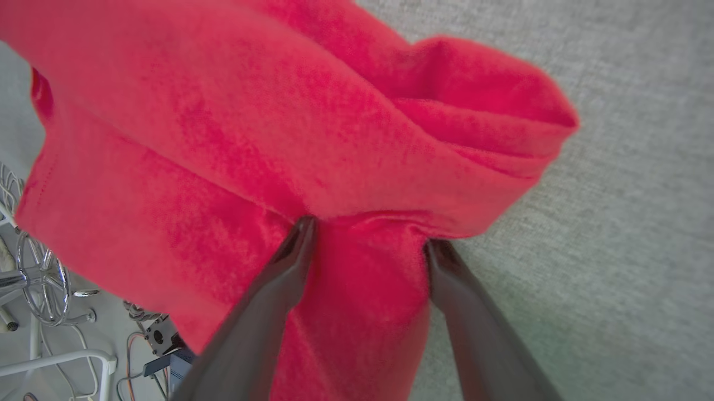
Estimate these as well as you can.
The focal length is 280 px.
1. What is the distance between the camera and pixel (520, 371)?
56 millimeters or so.
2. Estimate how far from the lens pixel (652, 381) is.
It's roughly 70 millimeters from the lens.
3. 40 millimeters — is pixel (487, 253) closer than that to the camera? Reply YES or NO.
NO
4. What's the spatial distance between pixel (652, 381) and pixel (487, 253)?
Approximately 56 millimeters.
